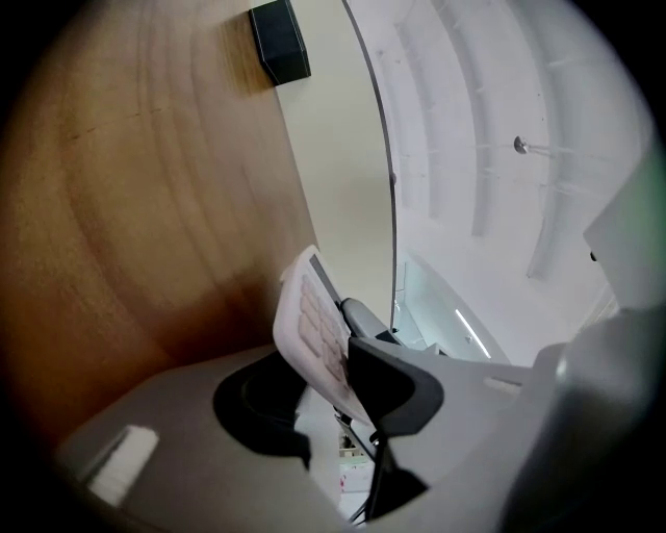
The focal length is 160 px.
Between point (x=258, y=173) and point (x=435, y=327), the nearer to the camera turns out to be point (x=258, y=173).
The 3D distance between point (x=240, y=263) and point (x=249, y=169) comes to 10 centimetres.
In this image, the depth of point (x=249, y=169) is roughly 13 centimetres.
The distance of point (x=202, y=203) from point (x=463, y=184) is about 390 centimetres.
